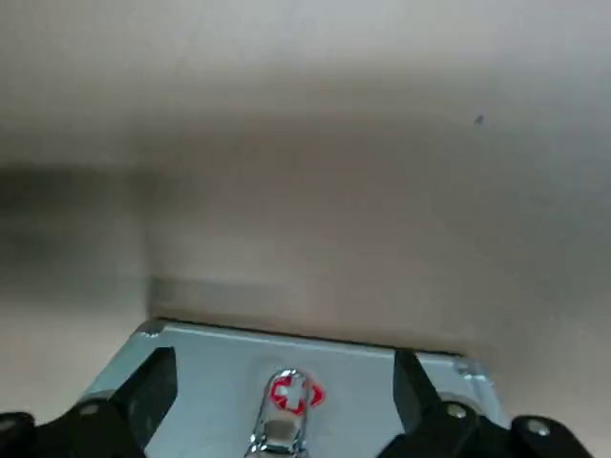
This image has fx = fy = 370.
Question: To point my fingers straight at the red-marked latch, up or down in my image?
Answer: Down.

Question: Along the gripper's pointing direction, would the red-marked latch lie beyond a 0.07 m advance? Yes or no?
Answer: No.

